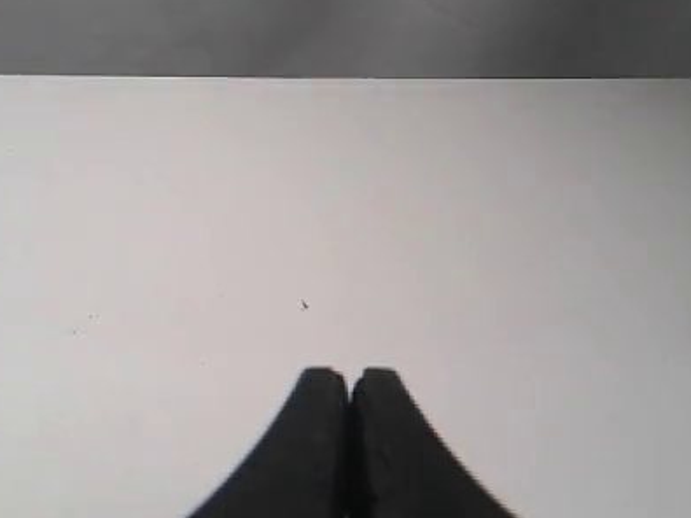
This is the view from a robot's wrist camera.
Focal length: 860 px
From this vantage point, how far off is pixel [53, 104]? I'd say 24.5 in.
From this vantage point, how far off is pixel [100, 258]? I'd say 18.3 in.
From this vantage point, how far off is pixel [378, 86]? I'd say 26.1 in.
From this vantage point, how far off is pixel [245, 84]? I'd say 26.0 in.
